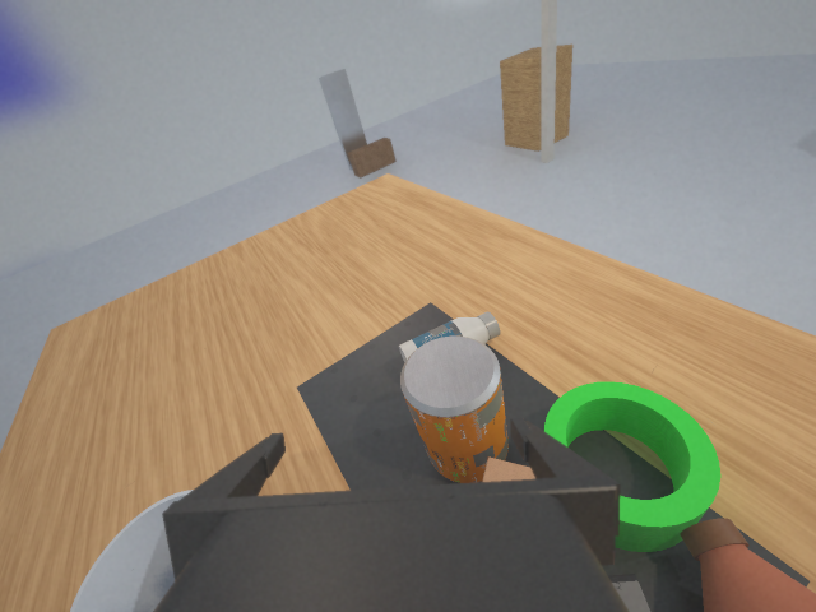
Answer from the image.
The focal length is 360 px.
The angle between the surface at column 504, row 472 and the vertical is 90°.
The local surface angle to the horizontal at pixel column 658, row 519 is 2°.
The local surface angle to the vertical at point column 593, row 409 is 0°.
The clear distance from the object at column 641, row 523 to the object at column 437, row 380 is 3 cm.
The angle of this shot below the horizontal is 39°.
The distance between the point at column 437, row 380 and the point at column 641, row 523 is 15 cm.
